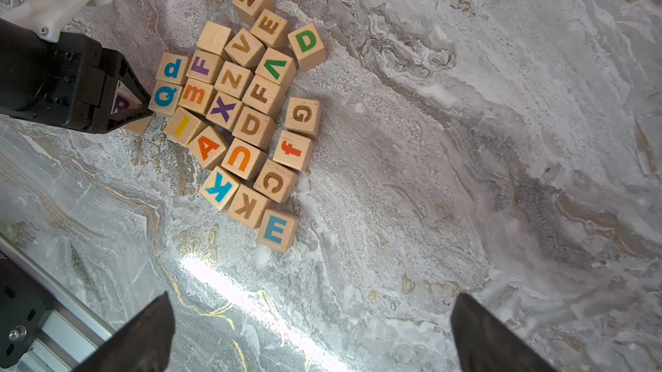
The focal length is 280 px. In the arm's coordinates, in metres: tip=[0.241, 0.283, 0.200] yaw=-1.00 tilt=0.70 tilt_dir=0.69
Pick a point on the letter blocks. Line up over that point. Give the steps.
Letter blocks: at (245, 99)
Going straight down, the gripper lands at: (328, 253)
Offset right in the picture ~ -0.080 m
Offset up in the picture ~ 0.137 m
Picture right, in the arm's axes = (cos(yaw), sin(yaw)) = (cos(-1.00), sin(-1.00)) = (0.540, -0.841)
Picture up, in the arm's axes = (-sin(yaw), cos(yaw)) = (0.841, 0.540)
Move = offset right * picture right + offset up * picture up = -0.080 * (0.540, -0.841) + 0.137 * (0.841, 0.540) = (0.072, 0.141) m
Target = tip + move = (0.241, 0.283) + (0.072, 0.141) = (0.313, 0.424) m
Length of the move = sqrt(0.072**2 + 0.141**2) = 0.158 m
Lined up already (within 0.02 m)? 0.158 >= 0.02, so no
